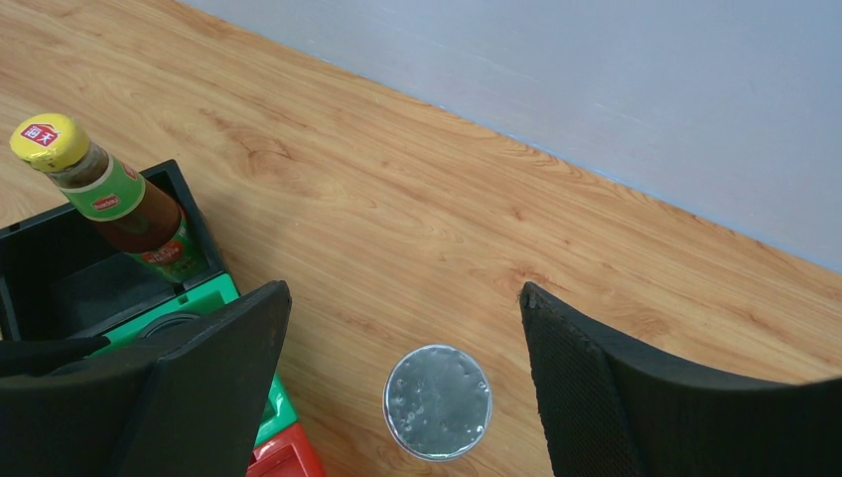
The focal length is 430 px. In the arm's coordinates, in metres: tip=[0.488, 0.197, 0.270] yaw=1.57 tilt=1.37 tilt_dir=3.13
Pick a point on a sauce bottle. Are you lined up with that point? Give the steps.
Sauce bottle: at (132, 213)
Where the gripper would land if lowered straight down: (391, 396)
Offset right in the image ≈ -0.179 m
Offset up in the image ≈ 0.096 m
Image right, in the arm's axes = (cos(yaw), sin(yaw)) = (cos(1.57), sin(1.57)) = (0.001, 1.000)
Image up, in the arm's axes = (-sin(yaw), cos(yaw)) = (-1.000, 0.001)
Move = offset right × image right + offset up × image up = -0.179 × (0.001, 1.000) + 0.096 × (-1.000, 0.001) = (-0.096, -0.179) m
Target = tip + move = (0.488, 0.197) + (-0.096, -0.179) = (0.392, 0.018) m
Distance to move = √((-0.096)² + (-0.179)²) = 0.203 m
Lined up (within 0.02 m)? 0.203 ≥ 0.02, so no
